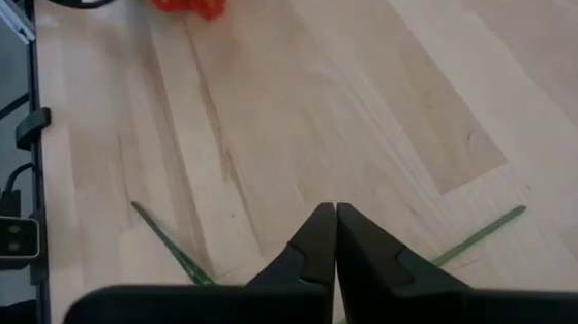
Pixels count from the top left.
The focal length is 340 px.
I want to know how far the spot at pixel (326,271) is from the camera. Answer in a sentence. The spot at pixel (326,271) sits 0.063 m from the camera.
The spot at pixel (422,105) — depth? Answer in a sentence. The estimated depth of the spot at pixel (422,105) from the camera is 0.249 m.
Is the spot at pixel (231,239) nearer than 0.1 m to the camera or not? Nope.
So how far away from us is the spot at pixel (360,98) in this picture? Answer in a sentence. In camera coordinates, the spot at pixel (360,98) has a depth of 0.271 m.
What distance separates the spot at pixel (37,98) from the camera? Answer in a sentence. Seen from the camera, the spot at pixel (37,98) lies at a depth of 0.451 m.
